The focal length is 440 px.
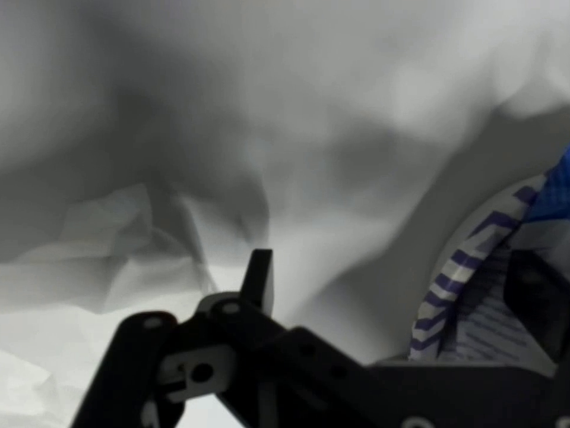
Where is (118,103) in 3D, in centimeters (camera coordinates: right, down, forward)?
(-4.8, -3.2, 13.0)

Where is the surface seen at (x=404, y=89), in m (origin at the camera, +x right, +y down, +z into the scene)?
(0.044, -0.046, 0.158)

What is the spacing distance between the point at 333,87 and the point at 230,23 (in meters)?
0.040

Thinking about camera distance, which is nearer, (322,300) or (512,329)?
(512,329)

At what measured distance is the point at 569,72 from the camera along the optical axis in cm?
17.9

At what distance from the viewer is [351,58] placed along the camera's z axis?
0.477ft

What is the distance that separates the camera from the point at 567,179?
14.9cm

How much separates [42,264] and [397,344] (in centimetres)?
17.5

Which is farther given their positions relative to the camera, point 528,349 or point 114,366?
point 528,349

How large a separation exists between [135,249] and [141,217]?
0.011 m

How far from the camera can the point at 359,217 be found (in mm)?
182

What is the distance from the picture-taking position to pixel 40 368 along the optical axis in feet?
0.523

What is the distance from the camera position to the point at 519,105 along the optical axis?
0.180 metres

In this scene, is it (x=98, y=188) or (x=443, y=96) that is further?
(x=443, y=96)

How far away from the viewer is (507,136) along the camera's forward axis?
18.6 cm

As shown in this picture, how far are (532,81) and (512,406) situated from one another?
5.63 inches

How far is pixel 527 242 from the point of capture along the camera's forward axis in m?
0.150

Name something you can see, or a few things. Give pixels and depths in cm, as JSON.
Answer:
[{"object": "plate", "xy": [461, 261], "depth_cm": 16.5}]
